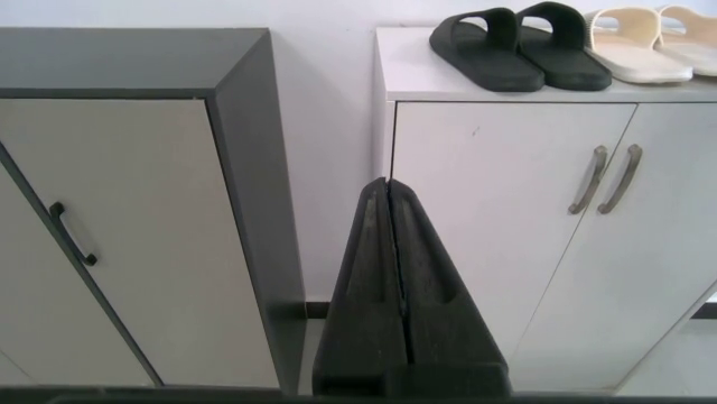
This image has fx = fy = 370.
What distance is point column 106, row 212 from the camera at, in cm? 43.7 centimeters
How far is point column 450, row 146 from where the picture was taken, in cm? 38.3 centimeters
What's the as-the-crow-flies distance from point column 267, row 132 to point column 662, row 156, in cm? 49.3 centimeters
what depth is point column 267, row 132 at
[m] 0.543 meters
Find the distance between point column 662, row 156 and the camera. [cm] 39.6 centimeters
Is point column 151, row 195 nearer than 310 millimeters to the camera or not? no
